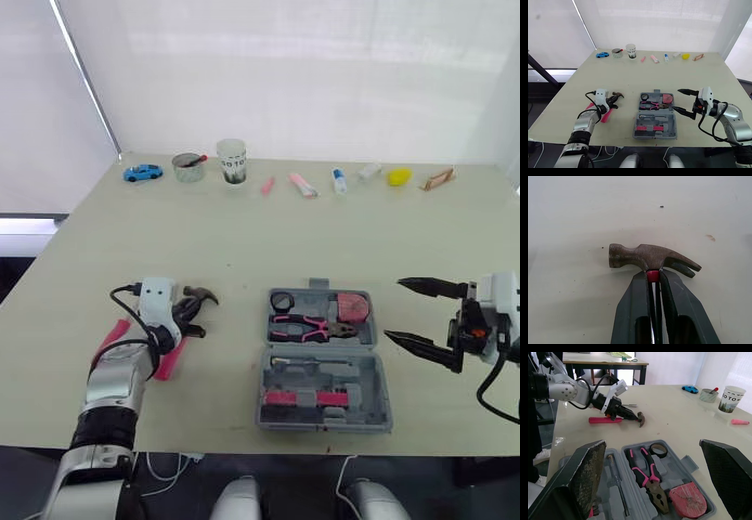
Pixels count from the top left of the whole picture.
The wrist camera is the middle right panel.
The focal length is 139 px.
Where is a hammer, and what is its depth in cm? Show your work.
Location: (647, 256)
Edges: (609, 253), (698, 264)
Apparent size = sqrt((698 - 609)^2 + (264 - 253)^2) = 90 px
Actual size: about 6.8 cm
Depth = focal length * actual size / apparent size = 139 * 6.8 / 90 = 10.5 cm
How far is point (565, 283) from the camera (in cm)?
10.1
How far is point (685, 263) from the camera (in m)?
0.105
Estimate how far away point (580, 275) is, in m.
0.106
